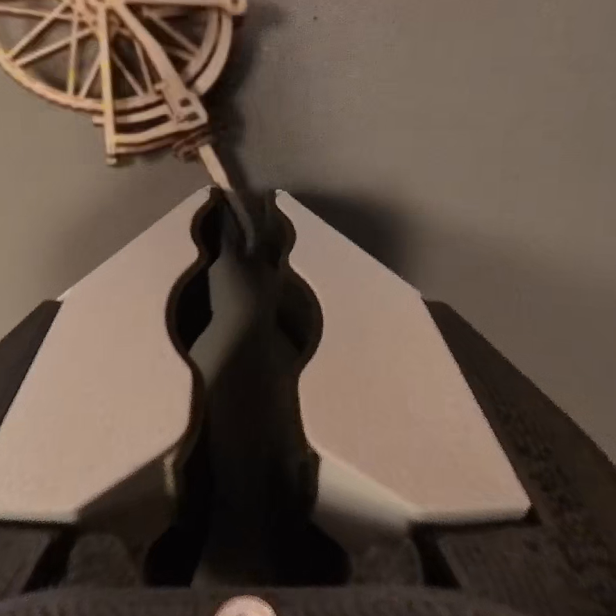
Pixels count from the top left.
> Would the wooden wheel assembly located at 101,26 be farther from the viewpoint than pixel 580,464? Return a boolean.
True
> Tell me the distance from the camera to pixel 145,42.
5.6 inches.
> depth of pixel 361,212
6.4 inches.
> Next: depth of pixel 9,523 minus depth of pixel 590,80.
-5.1 inches.
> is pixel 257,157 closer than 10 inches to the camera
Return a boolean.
True
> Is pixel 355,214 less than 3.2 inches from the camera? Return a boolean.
False
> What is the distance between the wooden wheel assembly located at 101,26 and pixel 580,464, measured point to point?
5.7 inches.
